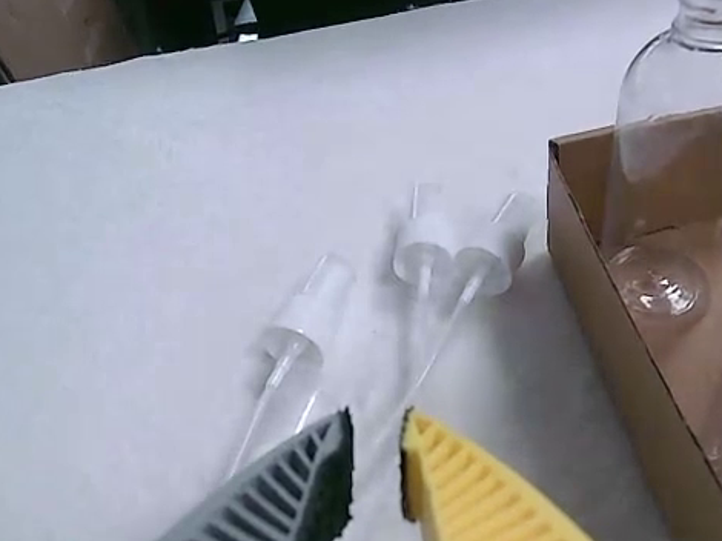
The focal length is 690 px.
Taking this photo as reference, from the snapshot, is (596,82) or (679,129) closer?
(679,129)

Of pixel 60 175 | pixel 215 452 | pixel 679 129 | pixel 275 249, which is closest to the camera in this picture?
pixel 679 129

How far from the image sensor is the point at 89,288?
0.31 metres

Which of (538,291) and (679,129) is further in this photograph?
(538,291)

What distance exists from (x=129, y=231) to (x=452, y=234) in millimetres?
156

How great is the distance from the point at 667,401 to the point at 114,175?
0.29 meters

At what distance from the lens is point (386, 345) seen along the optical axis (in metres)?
0.25

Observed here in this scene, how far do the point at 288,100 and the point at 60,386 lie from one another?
0.667ft

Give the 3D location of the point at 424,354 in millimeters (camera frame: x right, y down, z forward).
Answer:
(23, 30, 246)

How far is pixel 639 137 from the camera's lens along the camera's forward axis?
0.20 metres

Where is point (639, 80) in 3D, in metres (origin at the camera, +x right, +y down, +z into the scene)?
(0.078, -0.053, 0.193)

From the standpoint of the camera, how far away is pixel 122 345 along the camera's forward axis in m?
0.28

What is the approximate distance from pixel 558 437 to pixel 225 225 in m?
0.18

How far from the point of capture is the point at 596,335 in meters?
0.22

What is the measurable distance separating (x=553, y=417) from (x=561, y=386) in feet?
0.04

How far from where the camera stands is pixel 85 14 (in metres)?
1.54

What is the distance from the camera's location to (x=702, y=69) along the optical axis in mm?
182

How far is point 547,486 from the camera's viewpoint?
204mm

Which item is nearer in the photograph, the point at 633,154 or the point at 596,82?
the point at 633,154

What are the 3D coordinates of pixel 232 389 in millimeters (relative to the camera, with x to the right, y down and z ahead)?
(-46, 43, 252)

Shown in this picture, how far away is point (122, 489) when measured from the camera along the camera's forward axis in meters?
0.23

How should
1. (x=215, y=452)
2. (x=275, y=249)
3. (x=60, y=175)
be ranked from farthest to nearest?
(x=60, y=175) → (x=275, y=249) → (x=215, y=452)

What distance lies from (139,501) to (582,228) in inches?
6.55
